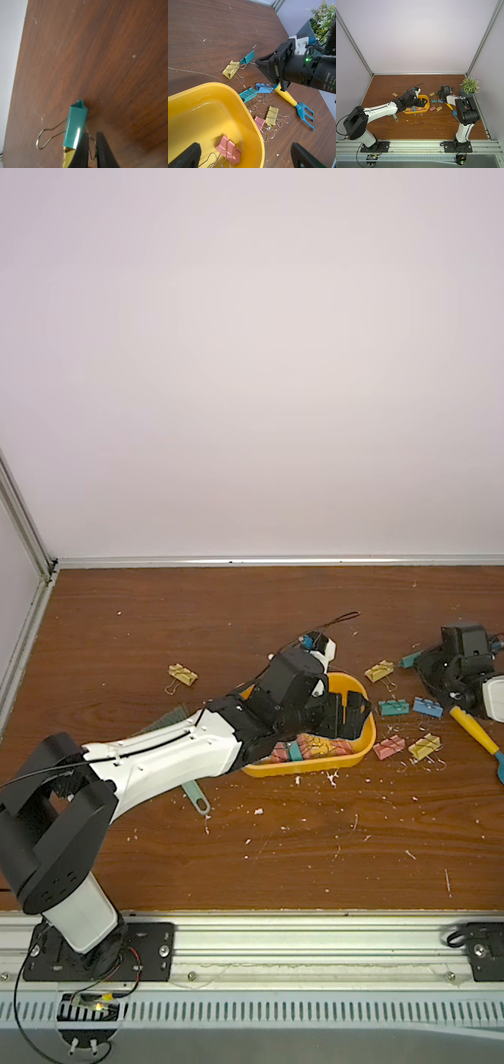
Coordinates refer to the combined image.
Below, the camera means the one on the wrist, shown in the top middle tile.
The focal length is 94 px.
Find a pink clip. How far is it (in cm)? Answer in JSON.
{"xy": [227, 150], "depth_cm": 18.5}
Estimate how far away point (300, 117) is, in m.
0.335
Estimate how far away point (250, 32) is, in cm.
36.1
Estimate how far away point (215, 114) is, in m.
0.207
